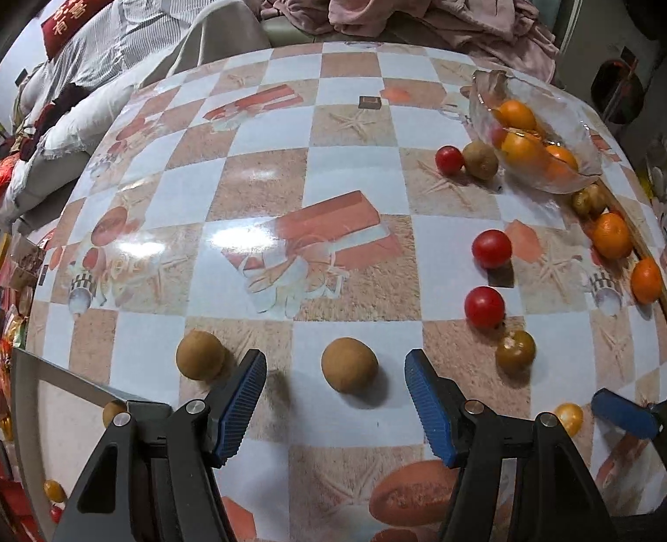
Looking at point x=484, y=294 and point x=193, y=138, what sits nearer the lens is point x=484, y=294.
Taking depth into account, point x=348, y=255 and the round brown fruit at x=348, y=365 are 64 mm apart.
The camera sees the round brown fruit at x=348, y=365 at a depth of 107 mm.
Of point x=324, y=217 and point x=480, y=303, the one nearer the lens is point x=480, y=303.
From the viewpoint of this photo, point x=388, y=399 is 118 mm away.
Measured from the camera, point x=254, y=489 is 101 mm away.
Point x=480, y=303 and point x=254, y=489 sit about 150 mm from each other.
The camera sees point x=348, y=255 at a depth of 149 mm.
